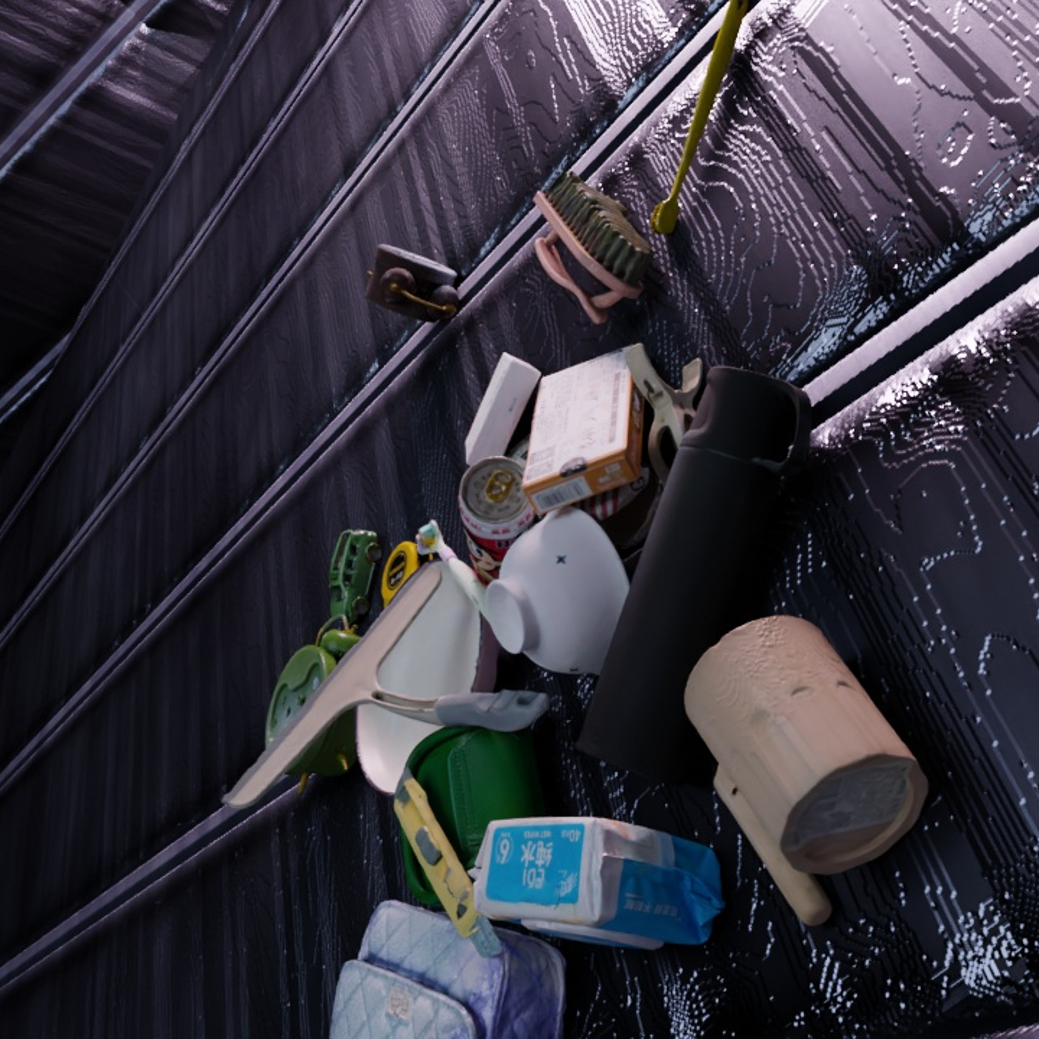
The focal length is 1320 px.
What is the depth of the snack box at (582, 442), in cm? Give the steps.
Opposite edges: (623, 351), (540, 514)
Physical span across the view ≈ 12.5 cm
Span in pixels = √((623 - 540)² + (514 - 351)²) = 183 px
Depth = focal length · physical span / span in pixels = 1320 · 12.5 / 183 = 90.2 cm
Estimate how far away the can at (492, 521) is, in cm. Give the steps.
Opposite edges: (467, 467), (498, 574)
Physical span across the view ≈ 7.9 cm
Span in pixels = √((498 - 467)² + (574 - 467)²) = 111 px
Depth = focal length · physical span / span in pixels = 1320 · 7.9 / 111 = 93.9 cm
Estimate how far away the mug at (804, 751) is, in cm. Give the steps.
Opposite edges: (716, 641), (877, 858)
Physical span across the view ≈ 13.7 cm
Span in pixels = √((877 - 716)² + (858 - 641)²) = 270 px
Depth = focal length · physical span / span in pixels = 1320 · 13.7 / 270 = 67.0 cm
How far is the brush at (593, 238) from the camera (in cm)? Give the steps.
Opposite edges: (552, 180), (635, 299)
Physical span across the view ≈ 11.1 cm
Span in pixels = √((635 - 552)² + (299 - 180)²) = 145 px
Depth = focal length · physical span / span in pixels = 1320 · 11.1 / 145 = 101.0 cm
